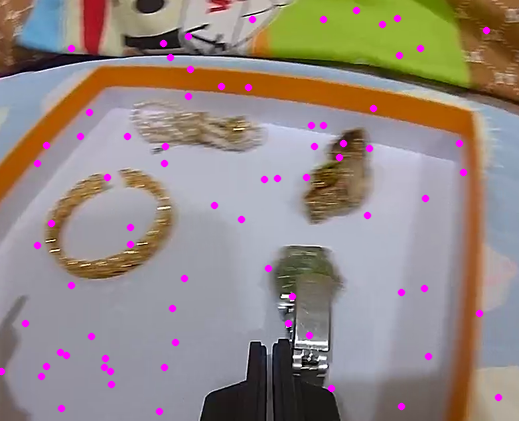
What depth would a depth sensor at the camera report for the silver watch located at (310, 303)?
Approx. 0.133 metres

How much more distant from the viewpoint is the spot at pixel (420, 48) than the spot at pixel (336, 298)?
Approx. 0.135 metres

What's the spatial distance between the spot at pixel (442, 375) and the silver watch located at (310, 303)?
Approx. 0.051 metres

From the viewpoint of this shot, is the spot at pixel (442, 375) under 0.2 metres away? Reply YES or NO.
YES

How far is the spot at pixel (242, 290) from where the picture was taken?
Approx. 0.151 metres

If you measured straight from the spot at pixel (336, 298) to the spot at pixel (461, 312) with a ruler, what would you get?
Approx. 0.046 metres

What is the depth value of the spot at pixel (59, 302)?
Approx. 0.153 metres

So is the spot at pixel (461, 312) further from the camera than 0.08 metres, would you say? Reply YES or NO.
YES

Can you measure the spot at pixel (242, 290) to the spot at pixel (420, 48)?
Approx. 0.239 metres

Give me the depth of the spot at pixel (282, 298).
Approx. 0.146 metres

